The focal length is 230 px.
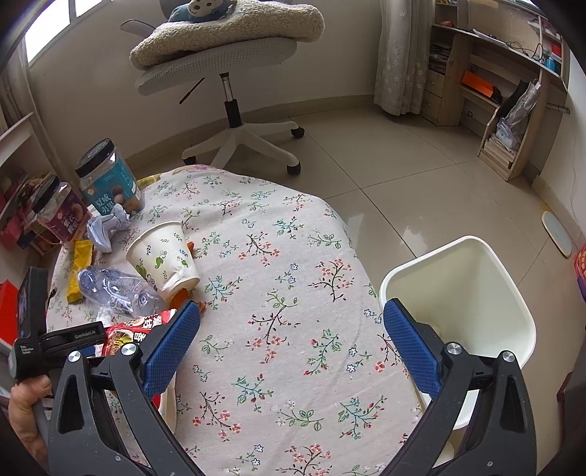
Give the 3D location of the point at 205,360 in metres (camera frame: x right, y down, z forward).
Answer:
(-0.097, 0.134, 0.211)

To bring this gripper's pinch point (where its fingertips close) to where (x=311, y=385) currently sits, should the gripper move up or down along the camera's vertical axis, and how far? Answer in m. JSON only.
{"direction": "down", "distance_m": 0.108}

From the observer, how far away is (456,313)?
13.51 inches

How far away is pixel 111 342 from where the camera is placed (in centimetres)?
15.6

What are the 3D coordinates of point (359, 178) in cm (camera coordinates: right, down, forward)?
(24.6, -22.6, 79.3)

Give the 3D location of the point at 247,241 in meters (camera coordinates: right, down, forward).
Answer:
(-0.063, 0.003, 0.310)

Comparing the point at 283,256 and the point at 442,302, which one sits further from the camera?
the point at 442,302

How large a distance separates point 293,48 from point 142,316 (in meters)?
0.682

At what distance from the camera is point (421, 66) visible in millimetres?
863

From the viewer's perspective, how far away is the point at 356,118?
1.149m

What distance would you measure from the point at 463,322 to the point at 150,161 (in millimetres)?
1528

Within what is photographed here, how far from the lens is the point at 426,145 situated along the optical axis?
94.9 centimetres

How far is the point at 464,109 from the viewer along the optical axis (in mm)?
1088

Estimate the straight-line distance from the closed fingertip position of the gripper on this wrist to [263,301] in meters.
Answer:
0.134

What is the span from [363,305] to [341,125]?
1105 mm

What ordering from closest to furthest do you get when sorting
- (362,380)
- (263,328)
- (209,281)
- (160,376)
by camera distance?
1. (160,376)
2. (362,380)
3. (263,328)
4. (209,281)

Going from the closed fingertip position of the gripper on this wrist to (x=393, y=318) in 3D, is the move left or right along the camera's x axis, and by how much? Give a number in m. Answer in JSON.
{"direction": "right", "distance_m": 0.047}

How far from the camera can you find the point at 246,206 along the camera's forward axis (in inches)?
14.02

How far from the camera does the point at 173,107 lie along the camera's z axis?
3.055ft

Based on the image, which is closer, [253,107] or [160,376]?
[160,376]

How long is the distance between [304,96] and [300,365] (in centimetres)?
135.5

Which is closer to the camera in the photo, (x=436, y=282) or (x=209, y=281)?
(x=209, y=281)

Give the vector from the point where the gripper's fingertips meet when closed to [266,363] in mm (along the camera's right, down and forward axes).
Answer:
(-29, 92, 79)

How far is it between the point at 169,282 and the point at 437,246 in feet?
2.236

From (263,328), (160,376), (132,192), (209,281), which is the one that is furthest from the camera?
(132,192)

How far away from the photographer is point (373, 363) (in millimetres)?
195

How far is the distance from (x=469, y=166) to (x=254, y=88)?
1.208m
